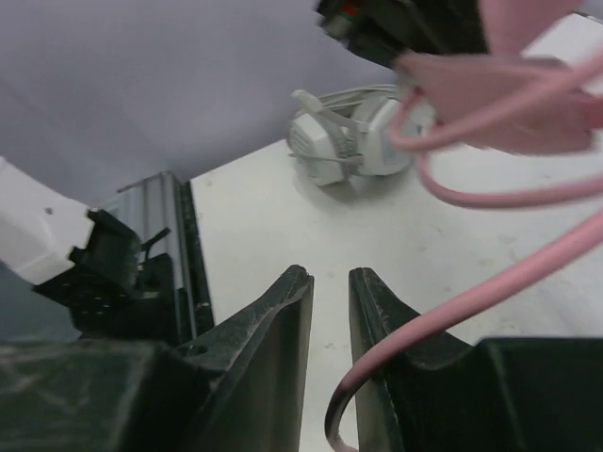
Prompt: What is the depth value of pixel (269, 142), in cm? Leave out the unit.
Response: 70.0

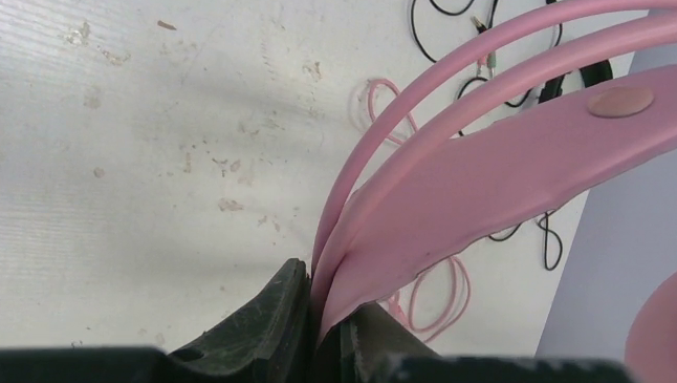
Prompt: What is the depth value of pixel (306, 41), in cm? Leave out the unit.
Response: 38.1

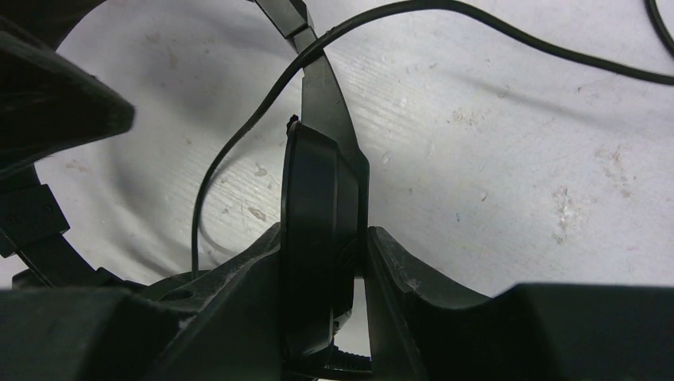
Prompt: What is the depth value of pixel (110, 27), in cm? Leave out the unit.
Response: 19.2

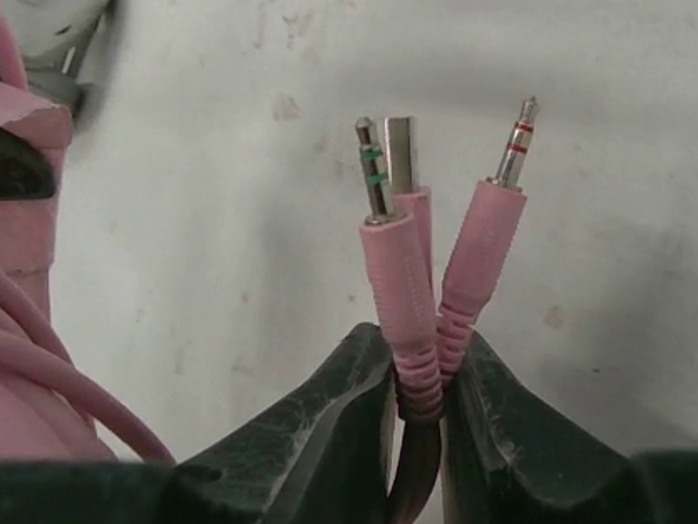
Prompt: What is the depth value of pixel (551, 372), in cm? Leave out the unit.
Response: 15.7

